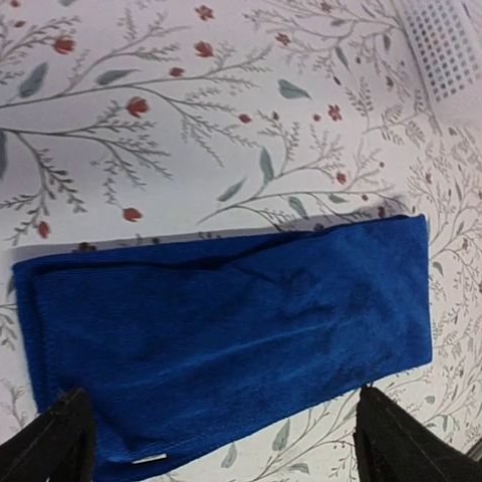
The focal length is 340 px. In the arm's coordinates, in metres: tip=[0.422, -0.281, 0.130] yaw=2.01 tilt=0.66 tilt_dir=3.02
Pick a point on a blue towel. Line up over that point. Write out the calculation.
Blue towel: at (199, 341)
Spot straight below the gripper: (153, 338)
Gap right in the picture ≈ 0.028 m
Gap up in the picture ≈ -0.003 m
Picture right, in the arm's axes = (cos(yaw), sin(yaw)) = (cos(2.01), sin(2.01)) = (-0.425, 0.905)
Picture up, in the arm's axes = (-sin(yaw), cos(yaw)) = (-0.905, -0.425)
Move = gap right × picture right + gap up × picture up = 0.028 × (-0.425, 0.905) + (-0.003) × (-0.905, -0.425) = (-0.009, 0.027) m
New position = tip + move = (0.422, -0.281) + (-0.009, 0.027) = (0.413, -0.254) m
Distance to move = √((-0.009)² + 0.027²) = 0.028 m
Lined up before moving (within 0.02 m)? 0.028 ≥ 0.02, so no
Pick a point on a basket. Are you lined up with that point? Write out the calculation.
Basket: at (480, 65)
Spot straight below the gripper: (153, 338)
Gap right in the picture ≈ 0.279 m
Gap up in the picture ≈ 0.231 m
Picture right, in the arm's axes = (cos(yaw), sin(yaw)) = (cos(2.01), sin(2.01)) = (-0.425, 0.905)
Picture up, in the arm's axes = (-sin(yaw), cos(yaw)) = (-0.905, -0.425)
Move = gap right × picture right + gap up × picture up = 0.279 × (-0.425, 0.905) + 0.231 × (-0.905, -0.425) = (-0.328, 0.154) m
New position = tip + move = (0.422, -0.281) + (-0.328, 0.154) = (0.094, -0.127) m
Distance to move = √((-0.328)² + 0.154²) = 0.362 m
Lined up (within 0.02 m)? 0.362 ≥ 0.02, so no
